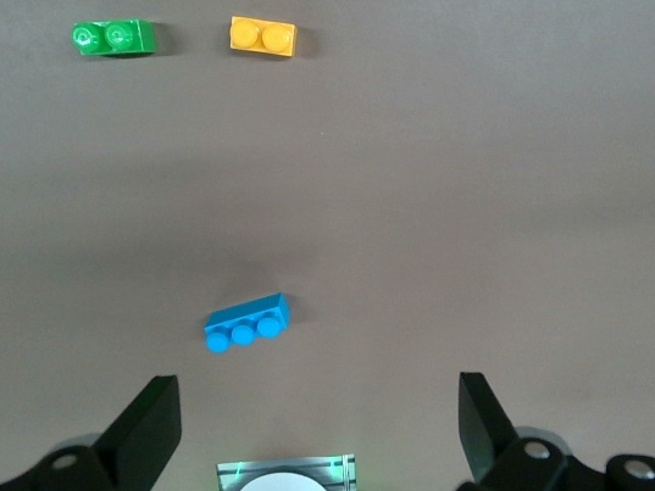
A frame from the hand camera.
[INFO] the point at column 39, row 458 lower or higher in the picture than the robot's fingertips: lower
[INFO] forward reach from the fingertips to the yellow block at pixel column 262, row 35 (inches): 12.6
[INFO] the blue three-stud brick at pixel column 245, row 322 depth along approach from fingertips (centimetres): 38.2
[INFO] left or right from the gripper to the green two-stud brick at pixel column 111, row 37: left
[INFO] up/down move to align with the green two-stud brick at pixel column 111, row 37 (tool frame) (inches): up 7.8
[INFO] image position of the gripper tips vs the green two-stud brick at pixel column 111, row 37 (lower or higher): lower
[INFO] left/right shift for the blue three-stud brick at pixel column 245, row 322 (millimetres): left 114
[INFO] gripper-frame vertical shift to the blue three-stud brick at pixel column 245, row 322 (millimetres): down 111
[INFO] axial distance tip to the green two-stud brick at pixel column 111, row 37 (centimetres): 30.6
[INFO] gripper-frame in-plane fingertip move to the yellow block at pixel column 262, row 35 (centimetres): left 7.8; up 20.1
